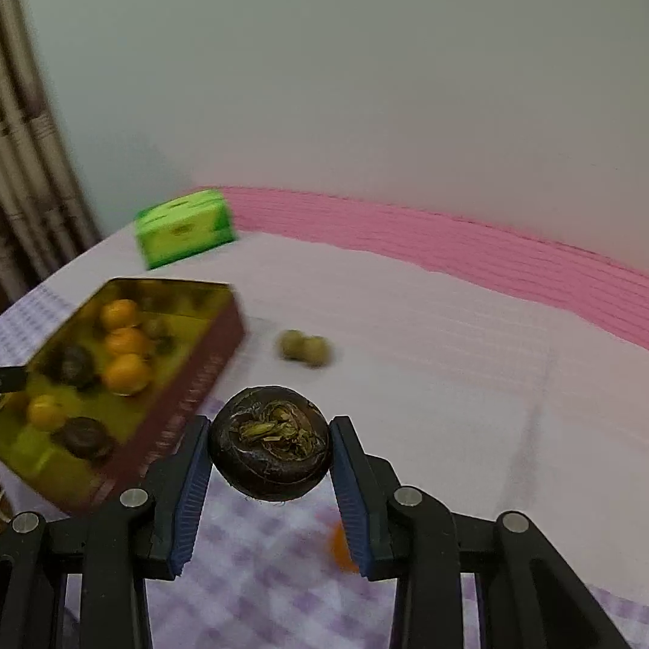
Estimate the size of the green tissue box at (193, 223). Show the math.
True span: about 13.1 cm
Edge pixels: (138, 242), (230, 211)
Span in pixels = sqrt((230 - 138)^2 + (242 - 211)^2) = 97 px
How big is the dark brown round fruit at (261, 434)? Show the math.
True span: about 3.6 cm
Edge pixels: (228, 401), (313, 486)
Span in pixels = sqrt((313 - 228)^2 + (486 - 401)^2) = 120 px
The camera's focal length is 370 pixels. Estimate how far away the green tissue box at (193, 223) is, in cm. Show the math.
Depth = focal length * true span / span in pixels = 370 * 13.1 / 97 = 50.0 cm
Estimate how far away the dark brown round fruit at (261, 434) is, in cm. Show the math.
Depth = focal length * true span / span in pixels = 370 * 3.6 / 120 = 11.1 cm
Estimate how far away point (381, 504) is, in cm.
7.5
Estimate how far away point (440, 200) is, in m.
0.46
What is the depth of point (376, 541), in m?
0.07
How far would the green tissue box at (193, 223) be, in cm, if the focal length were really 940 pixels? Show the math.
Depth = focal length * true span / span in pixels = 940 * 13.1 / 97 = 126.9 cm
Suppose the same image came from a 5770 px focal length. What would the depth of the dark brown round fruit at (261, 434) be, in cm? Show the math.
Depth = focal length * true span / span in pixels = 5770 * 3.6 / 120 = 173.1 cm
